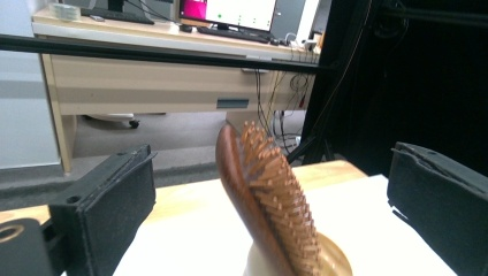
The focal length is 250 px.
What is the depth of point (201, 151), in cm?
171.7
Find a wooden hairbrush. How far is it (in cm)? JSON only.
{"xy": [261, 186], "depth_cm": 13.6}
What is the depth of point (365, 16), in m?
1.19
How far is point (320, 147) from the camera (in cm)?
149.7
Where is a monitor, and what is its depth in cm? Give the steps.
Location: (241, 14)
Endpoints: (180, 16), (273, 16)
Span in the image = 273 - 180 = 93 px
Real span ~ 61.8 cm
Depth = focal length * real span / span in the image = 250 * 61.8 / 93 = 166.1 cm
